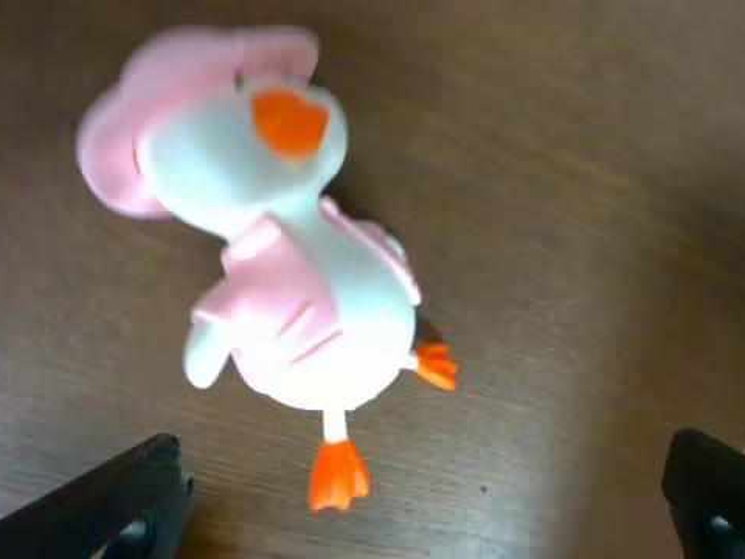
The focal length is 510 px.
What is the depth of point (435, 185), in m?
0.179
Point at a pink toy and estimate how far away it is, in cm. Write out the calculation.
Pixel: (214, 134)
Endpoints: (167, 33), (365, 494)
Size in pixels = √((365 − 167)² + (494 − 33)²) = 502 px
Actual size ≈ 12.7 cm
Depth = focal length × actual size / size in pixels = 510 × 12.7 / 502 = 12.9 cm
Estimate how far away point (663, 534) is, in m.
0.206
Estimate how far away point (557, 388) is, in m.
0.193
